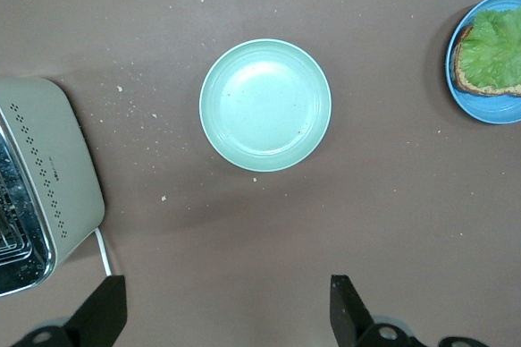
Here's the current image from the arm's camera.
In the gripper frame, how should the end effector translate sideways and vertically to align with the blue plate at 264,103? 31 mm to the right, 103 mm up
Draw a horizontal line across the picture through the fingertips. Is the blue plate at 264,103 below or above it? above
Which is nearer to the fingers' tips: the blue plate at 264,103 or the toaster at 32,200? the toaster
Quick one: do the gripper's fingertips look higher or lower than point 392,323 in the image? higher
